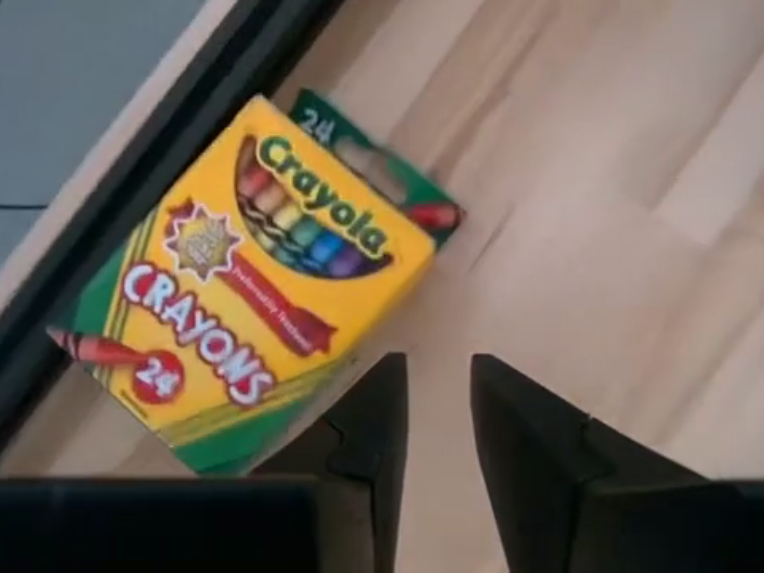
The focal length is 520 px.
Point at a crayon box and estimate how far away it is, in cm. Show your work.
Position in the image: (274, 255)
Edges: (164, 196), (346, 357)
Size in the image = sqrt((346 - 164)^2 + (357 - 196)^2) = 243 px
True size: about 7.4 cm
Depth = focal length * true size / size in the image = 520 * 7.4 / 243 = 15.8 cm
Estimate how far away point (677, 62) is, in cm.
18.2
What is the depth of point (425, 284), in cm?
17.9
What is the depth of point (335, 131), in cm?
17.8
